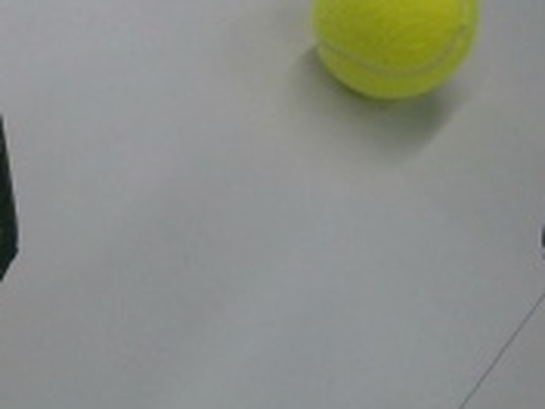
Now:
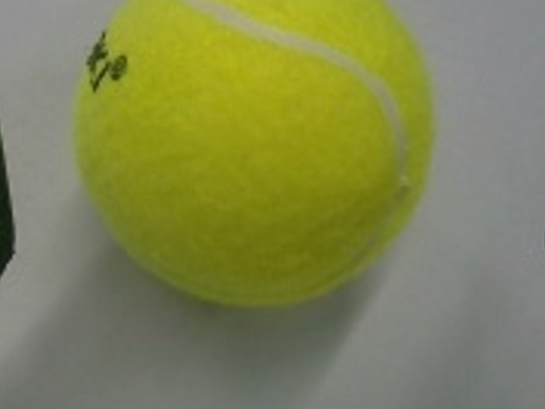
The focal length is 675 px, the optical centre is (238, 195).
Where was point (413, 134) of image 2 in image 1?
[468, 3]
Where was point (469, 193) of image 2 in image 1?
[499, 86]
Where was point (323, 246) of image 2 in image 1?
[429, 40]
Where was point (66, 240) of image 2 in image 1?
[292, 77]
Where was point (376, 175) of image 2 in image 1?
[452, 11]
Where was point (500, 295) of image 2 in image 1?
[516, 131]
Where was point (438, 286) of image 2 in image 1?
[481, 122]
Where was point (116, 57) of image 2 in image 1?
out of view
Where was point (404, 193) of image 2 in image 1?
[464, 27]
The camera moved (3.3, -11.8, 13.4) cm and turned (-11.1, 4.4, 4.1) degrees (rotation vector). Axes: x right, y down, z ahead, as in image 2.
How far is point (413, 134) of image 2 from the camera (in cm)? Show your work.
Match in image 1: (468, 3)
Lens distortion: small
Without the rotation = (468, 3) rotated by (11.1, -4.4, -4.1) degrees = (408, -158)
Parallax in y = -158 - 134 = -292 px
Pixels from centre = -158 - 195 = -353 px
Depth = (focal length * move down - pixels from centre * move ahead) / parallax = (675 * (-11.8) - (-353) * 13.4) / (-292) = (-7965 - (-4730.2)) / (-292) = -3234.8 / (-292) = 11.1 cm
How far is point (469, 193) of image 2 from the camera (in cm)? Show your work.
Match in image 1: (499, 86)
Lens distortion: small
Without the rotation = (499, 86) rotated by (11.1, -4.4, -4.1) degrees = (440, -67)
Parallax in y = -67 - 193 = -260 px
Pixels from centre = -67 - 195 = -262 px
Depth = (focal length * move down - pixels from centre * move ahead) / parallax = (675 * (-11.8) - (-262) * 13.4) / (-260) = (-7965 - (-3510.8)) / (-260) = -4454.2 / (-260) = 17.1 cm
